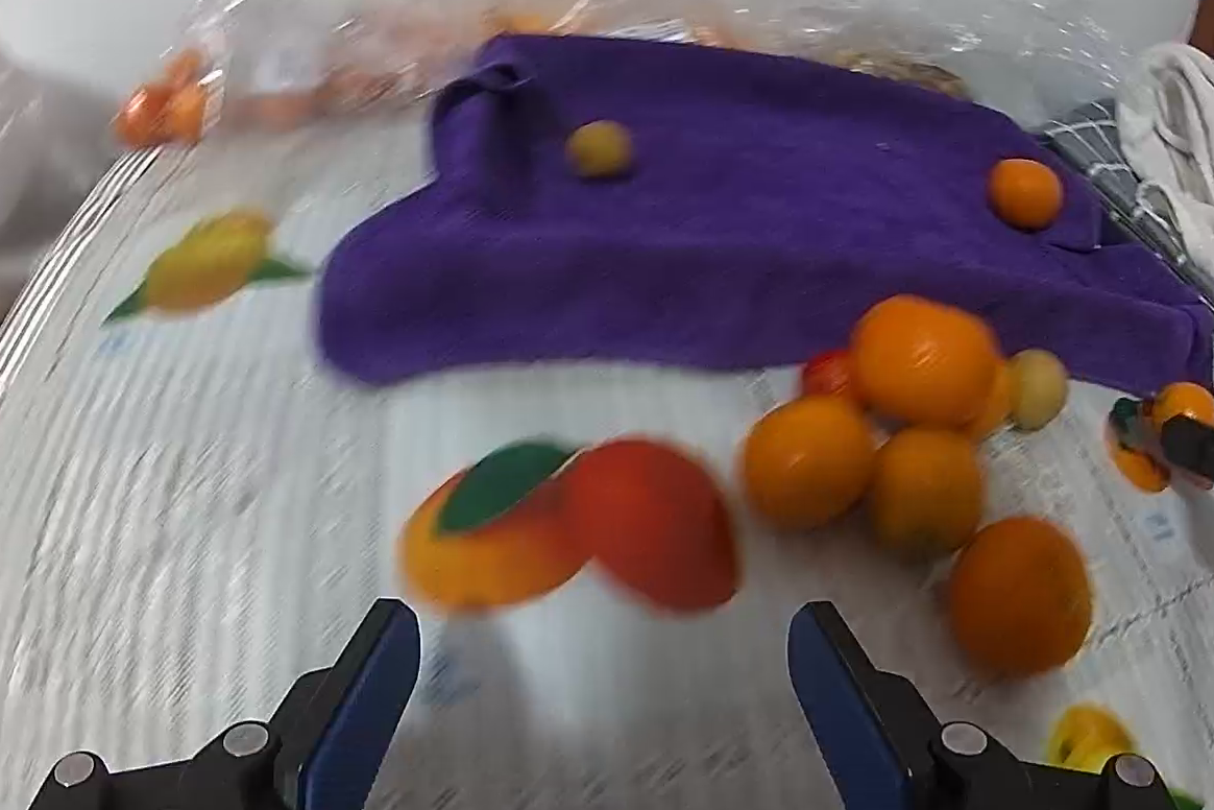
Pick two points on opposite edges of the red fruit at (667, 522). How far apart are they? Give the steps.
True size ≈ 3.9 cm
Opposite edges: (580, 547), (726, 506)
Size in the image = √((726 - 580)² + (547 - 506)²) = 152 px
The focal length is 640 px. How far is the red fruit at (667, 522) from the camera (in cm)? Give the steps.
Depth = focal length × true size / size in the image = 640 × 3.9 / 152 = 16.4 cm
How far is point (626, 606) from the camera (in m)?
0.143
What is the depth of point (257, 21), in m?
0.244
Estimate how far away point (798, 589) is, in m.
0.150
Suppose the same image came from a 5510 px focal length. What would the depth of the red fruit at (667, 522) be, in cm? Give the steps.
Depth = focal length × true size / size in the image = 5510 × 3.9 / 152 = 141.4 cm
